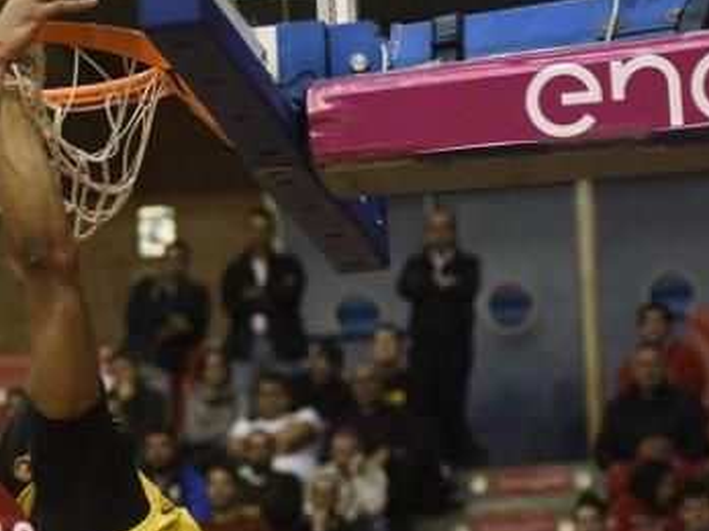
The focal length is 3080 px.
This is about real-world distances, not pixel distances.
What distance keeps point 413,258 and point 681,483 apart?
2.66 metres

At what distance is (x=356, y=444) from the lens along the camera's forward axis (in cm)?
1729

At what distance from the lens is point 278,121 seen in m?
6.78

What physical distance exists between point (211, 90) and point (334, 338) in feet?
50.8

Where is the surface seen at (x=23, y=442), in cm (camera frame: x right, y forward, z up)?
(-64, 591, -34)

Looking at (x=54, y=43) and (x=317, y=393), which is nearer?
(x=54, y=43)

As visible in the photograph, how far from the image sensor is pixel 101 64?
6.96 m

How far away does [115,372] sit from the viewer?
17.6 m

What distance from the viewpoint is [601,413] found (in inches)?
856

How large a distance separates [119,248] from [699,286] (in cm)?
419

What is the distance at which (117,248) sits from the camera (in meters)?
22.4

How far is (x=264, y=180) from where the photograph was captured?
706 centimetres

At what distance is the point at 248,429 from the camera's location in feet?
56.6

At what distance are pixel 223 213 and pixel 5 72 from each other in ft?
56.1

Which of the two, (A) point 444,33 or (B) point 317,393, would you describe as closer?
(A) point 444,33

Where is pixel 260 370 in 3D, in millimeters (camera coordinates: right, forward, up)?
(-567, 18575, -635)

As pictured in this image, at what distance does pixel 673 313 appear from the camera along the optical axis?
2192 cm

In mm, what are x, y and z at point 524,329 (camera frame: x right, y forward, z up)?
(1209, 22029, -460)

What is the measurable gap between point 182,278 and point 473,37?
12.1 meters

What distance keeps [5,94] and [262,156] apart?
1007mm
